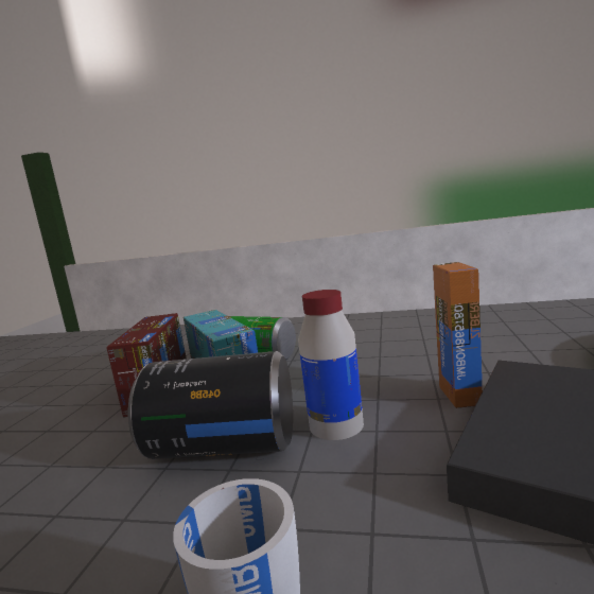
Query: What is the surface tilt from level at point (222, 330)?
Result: 0 deg
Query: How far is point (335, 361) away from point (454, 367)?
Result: 10.3cm
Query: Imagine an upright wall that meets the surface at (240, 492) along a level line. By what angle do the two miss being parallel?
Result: 1 deg
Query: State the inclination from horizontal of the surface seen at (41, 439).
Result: 0 deg
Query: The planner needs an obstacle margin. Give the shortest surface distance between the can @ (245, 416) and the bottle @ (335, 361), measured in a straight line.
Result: 1.2cm
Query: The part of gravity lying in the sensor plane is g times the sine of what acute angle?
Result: 78 deg
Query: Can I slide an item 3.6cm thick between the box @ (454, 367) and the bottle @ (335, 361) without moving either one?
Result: Yep
